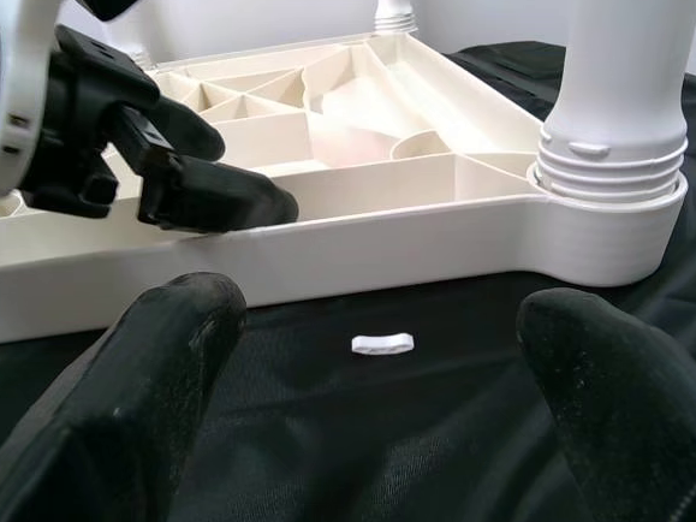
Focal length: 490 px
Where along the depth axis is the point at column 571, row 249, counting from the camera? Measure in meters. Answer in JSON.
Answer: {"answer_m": 0.20}
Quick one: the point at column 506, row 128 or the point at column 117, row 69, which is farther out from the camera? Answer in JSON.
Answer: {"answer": "point at column 506, row 128"}
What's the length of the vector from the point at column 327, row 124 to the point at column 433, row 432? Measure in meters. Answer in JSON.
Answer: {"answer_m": 0.23}
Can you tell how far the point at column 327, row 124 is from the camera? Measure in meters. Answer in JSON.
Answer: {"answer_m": 0.33}
